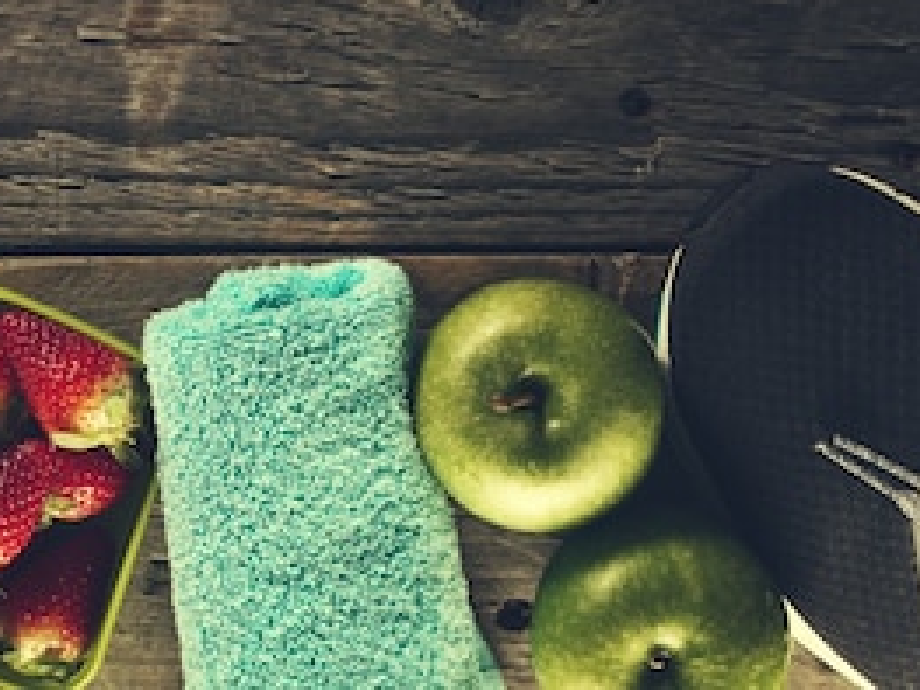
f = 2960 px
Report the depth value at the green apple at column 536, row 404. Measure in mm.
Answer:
842 mm
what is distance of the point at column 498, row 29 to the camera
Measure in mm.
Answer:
931 mm
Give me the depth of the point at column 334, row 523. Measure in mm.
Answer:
845 mm
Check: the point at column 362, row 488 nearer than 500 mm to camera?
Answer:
Nope
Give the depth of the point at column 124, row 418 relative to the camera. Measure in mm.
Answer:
863 mm
